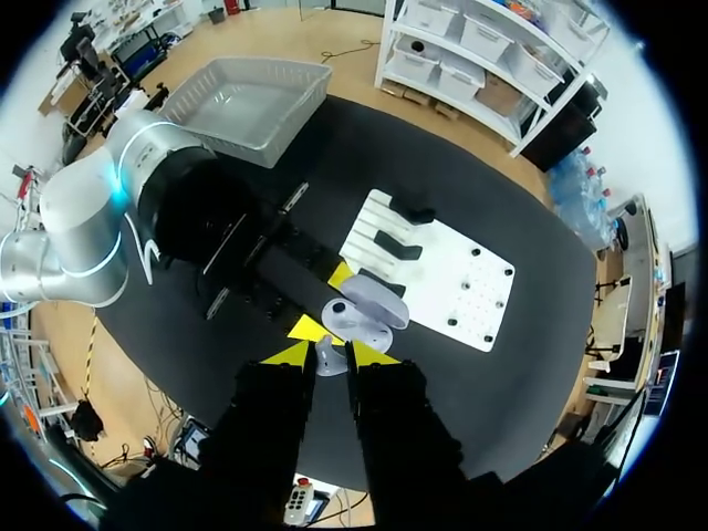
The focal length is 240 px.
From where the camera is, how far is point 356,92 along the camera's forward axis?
1.364 meters

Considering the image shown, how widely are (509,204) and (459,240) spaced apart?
166 millimetres

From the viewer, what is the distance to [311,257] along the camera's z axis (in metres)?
0.161

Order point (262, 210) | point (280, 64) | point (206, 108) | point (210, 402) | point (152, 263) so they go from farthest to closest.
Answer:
point (206, 108) > point (280, 64) > point (152, 263) > point (210, 402) > point (262, 210)

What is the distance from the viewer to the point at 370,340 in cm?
14.5

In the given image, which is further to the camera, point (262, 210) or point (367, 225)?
point (367, 225)

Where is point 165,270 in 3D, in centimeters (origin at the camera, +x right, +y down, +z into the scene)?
(-30.3, 2.1, 32.5)

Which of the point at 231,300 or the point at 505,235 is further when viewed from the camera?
the point at 505,235

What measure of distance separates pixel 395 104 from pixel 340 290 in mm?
1666

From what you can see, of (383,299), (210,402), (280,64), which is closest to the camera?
(383,299)

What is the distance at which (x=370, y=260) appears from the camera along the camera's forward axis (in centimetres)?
33.4

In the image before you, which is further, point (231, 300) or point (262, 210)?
point (231, 300)

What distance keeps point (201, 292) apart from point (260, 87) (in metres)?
0.465

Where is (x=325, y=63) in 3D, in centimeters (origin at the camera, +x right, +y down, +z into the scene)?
(-11.6, -161.7, 144.1)

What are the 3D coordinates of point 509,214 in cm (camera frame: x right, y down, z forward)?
(33.0, -8.6, 36.3)

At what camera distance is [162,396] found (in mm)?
934

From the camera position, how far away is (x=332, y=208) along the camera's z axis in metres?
0.356

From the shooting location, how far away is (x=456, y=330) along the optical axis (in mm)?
315

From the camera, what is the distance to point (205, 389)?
29.0 centimetres

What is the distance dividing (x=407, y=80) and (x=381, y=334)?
1.710m

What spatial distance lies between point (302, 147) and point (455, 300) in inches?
14.21

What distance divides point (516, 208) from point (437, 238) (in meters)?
0.216

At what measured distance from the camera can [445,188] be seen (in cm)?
36.9
